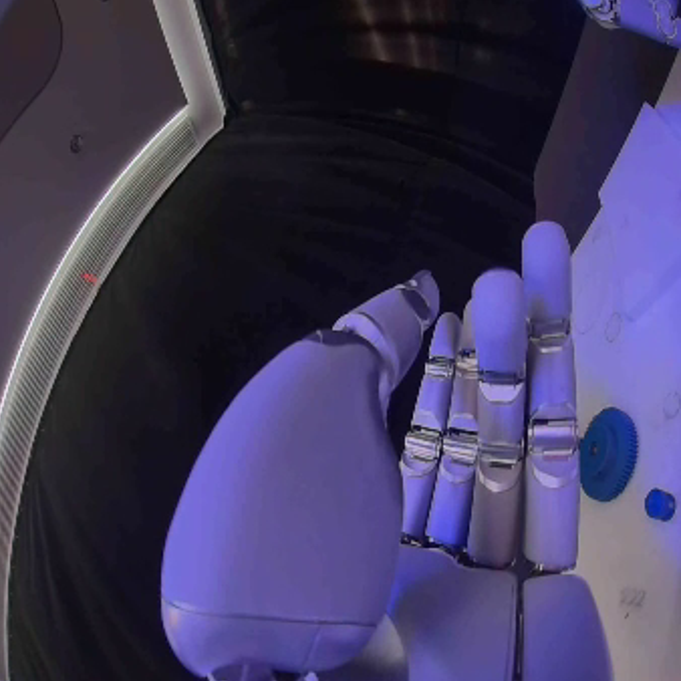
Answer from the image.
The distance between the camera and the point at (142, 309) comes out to 0.829 m.
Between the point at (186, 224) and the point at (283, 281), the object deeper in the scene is the point at (186, 224).
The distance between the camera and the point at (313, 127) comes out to 1.072 m.
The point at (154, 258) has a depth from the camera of 0.915 m.
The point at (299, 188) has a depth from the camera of 0.920 m.
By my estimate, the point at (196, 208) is 0.981 m from the camera.
